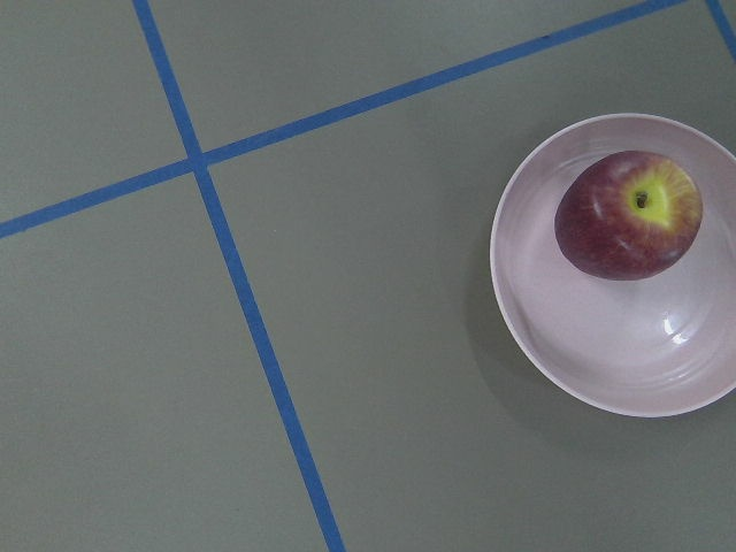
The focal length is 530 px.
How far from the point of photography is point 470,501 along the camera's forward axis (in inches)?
13.66

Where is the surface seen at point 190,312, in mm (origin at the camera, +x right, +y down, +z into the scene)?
(-117, 22, 352)

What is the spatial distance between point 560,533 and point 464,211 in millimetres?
222

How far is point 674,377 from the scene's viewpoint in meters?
0.352

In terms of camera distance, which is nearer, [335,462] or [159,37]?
[335,462]

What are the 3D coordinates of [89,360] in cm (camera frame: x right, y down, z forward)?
(-18.0, 5.3, 34.5)

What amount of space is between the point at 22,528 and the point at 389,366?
25.0cm

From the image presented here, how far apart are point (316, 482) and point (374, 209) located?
0.184 metres

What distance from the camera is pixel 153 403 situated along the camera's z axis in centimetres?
34.4

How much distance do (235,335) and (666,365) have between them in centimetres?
28.7

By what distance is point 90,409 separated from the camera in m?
0.341

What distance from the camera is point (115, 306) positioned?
0.350m

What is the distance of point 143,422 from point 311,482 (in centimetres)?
11.4

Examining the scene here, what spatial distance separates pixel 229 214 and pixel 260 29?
13.7 centimetres

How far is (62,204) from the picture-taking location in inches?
14.05

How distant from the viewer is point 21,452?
13.20 inches

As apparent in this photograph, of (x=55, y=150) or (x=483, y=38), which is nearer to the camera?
(x=55, y=150)

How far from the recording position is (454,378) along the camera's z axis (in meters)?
0.356

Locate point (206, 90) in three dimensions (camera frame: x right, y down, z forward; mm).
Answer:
(-113, -131, 373)

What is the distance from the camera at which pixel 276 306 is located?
0.357 meters

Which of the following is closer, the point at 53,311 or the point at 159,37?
the point at 53,311
